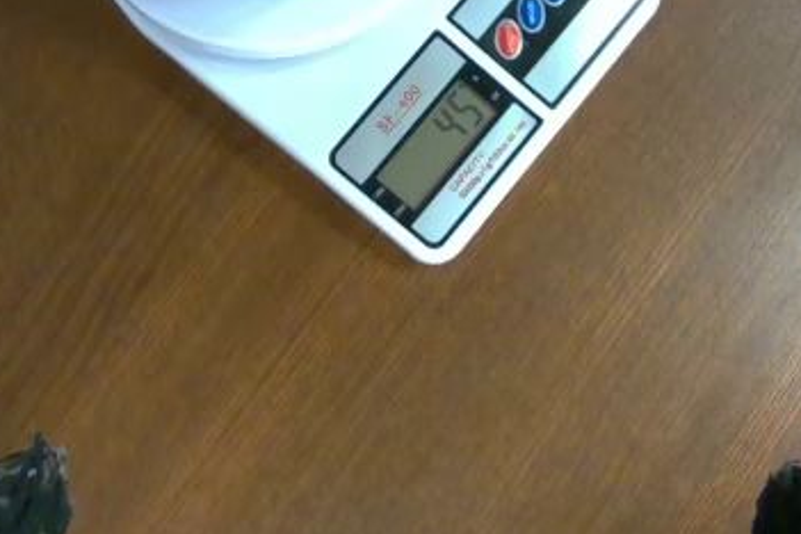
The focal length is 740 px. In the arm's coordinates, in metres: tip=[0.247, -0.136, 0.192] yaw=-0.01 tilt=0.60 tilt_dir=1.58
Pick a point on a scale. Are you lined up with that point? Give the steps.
Scale: at (409, 55)
Where the gripper would land if lowered straight down: (425, 395)
Offset right in the image: about -0.007 m
Offset up in the image: about 0.131 m
Image right, in the arm's axes = (cos(yaw), sin(yaw)) = (cos(-0.01), sin(-0.01)) = (1.000, -0.010)
Image up, in the arm's axes = (-sin(yaw), cos(yaw)) = (0.010, 1.000)
Move = offset right * image right + offset up * image up = -0.007 * (1.000, -0.010) + 0.131 * (0.010, 1.000) = (-0.006, 0.131) m
New position = tip + move = (0.247, -0.136) + (-0.006, 0.131) = (0.241, -0.005) m
Distance to move = sqrt((-0.006)^2 + 0.131^2) = 0.131 m
Lined up (within 0.02 m)? 0.131 >= 0.02, so no
